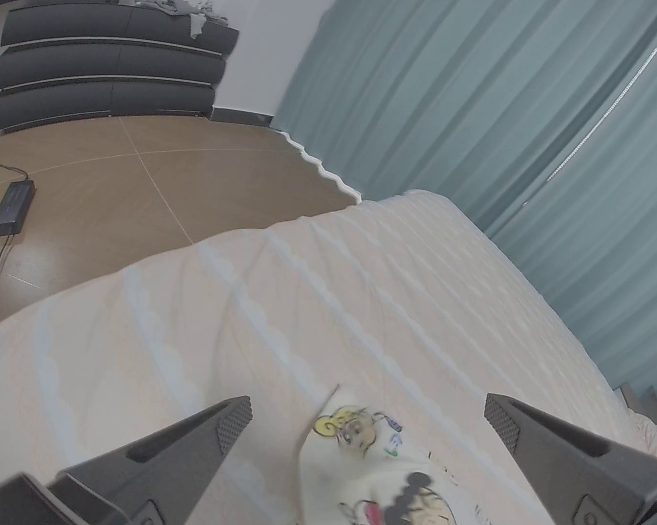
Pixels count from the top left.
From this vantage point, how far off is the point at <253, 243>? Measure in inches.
10.2
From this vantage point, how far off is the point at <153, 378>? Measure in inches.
5.1
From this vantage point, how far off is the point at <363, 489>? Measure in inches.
4.6
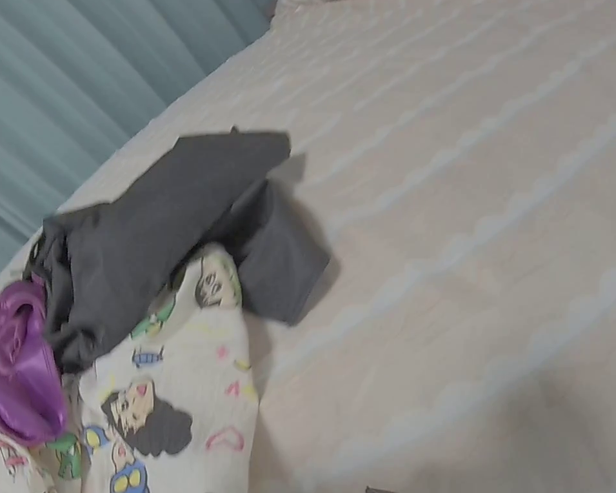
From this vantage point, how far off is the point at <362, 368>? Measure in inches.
7.3
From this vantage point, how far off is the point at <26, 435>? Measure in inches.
6.5
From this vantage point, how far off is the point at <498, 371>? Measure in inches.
6.2
